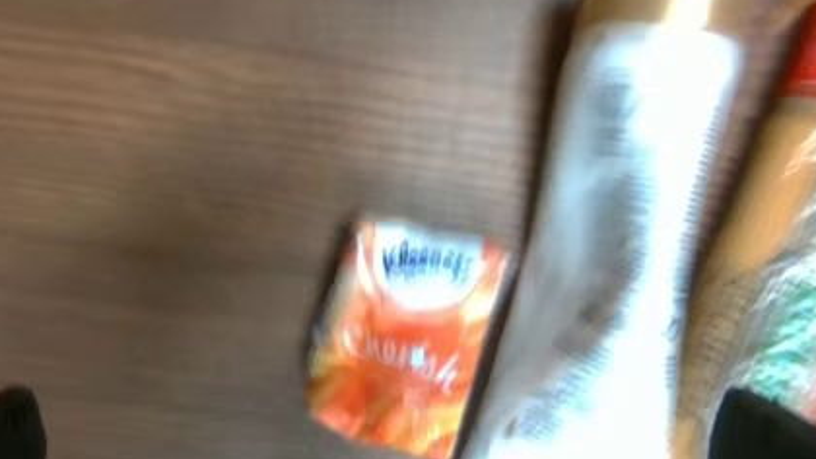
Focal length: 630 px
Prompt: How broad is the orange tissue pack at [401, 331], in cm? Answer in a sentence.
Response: The orange tissue pack at [401, 331] is roughly 5.1 centimeters across.

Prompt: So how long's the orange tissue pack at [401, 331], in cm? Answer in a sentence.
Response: In the real world, the longest dimension of the orange tissue pack at [401, 331] is about 7.3 centimeters.

